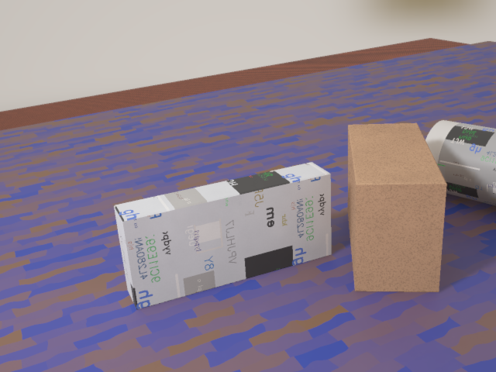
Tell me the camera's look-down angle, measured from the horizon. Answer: approx. 23 degrees
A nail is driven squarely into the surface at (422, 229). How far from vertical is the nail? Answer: approx. 90 degrees
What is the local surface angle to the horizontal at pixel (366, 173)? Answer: approx. 0 degrees
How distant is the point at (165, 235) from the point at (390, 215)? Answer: approx. 132 mm
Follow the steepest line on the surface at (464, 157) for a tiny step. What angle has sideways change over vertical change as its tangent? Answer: approx. 26 degrees
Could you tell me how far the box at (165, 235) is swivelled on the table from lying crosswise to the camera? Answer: approx. 23 degrees
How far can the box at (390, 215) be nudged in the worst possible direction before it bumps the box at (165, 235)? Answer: approx. 14 mm
